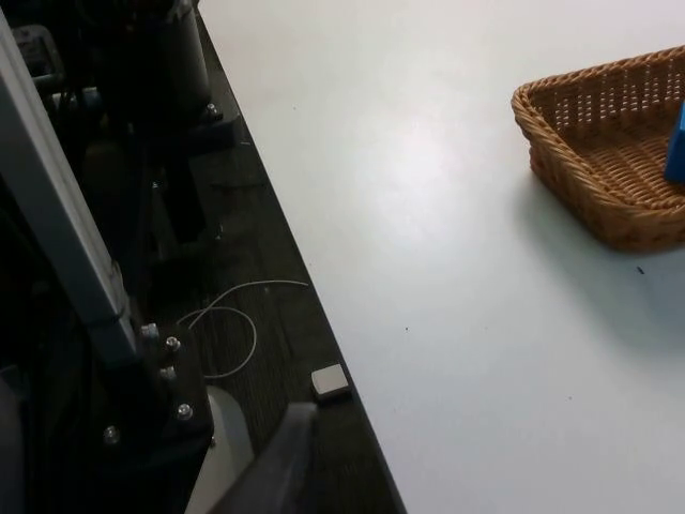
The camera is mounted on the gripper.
**Looking at this photo, what's the depth of the small white block (inches)? Return JSON.**
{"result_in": 52}

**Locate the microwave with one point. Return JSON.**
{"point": null}

**Do you have the basket in sight? Return JSON.**
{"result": true}

**Which is the far one, the blue cube or pixel 603,352? Return JSON.**
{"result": "blue cube"}

